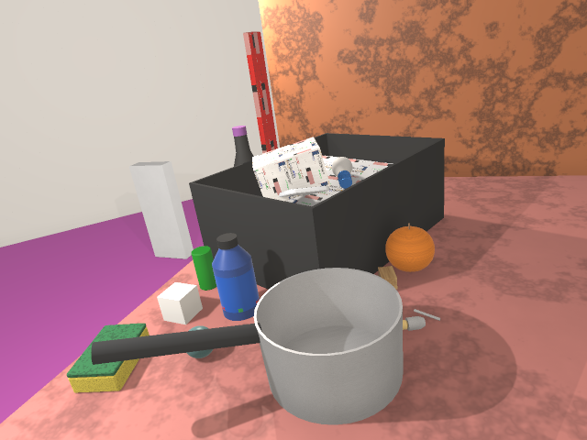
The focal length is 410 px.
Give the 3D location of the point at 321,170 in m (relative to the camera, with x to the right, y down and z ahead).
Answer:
(0.050, -0.088, 0.744)

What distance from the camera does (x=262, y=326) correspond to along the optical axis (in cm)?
50.4

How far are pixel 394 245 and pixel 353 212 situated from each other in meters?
0.100

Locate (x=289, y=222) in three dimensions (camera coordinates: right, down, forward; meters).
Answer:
(-0.006, 0.003, 0.601)

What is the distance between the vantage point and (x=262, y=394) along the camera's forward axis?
49.1 centimetres

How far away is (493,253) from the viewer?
71.7 cm

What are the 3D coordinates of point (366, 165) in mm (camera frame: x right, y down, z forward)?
(153, -114, 867)

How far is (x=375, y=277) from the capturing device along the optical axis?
0.521m

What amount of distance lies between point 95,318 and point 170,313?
75.64 inches

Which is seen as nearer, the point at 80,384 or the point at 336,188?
the point at 80,384

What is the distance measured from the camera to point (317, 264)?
1.943 ft

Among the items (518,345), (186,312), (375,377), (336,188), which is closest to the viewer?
(375,377)

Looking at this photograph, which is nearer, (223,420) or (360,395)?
(360,395)

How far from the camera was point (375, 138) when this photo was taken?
916 mm

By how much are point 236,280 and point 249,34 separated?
1.951 metres

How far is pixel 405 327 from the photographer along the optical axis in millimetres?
555

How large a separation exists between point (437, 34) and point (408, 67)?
96 millimetres

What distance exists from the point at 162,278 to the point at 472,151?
2102 mm

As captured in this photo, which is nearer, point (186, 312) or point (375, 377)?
point (375, 377)

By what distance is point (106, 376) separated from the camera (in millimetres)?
520

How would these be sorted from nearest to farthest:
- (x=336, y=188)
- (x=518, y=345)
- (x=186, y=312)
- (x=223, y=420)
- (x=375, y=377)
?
(x=375, y=377) → (x=223, y=420) → (x=518, y=345) → (x=186, y=312) → (x=336, y=188)

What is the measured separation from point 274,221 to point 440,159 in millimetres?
391

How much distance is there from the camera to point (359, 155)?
3.154ft
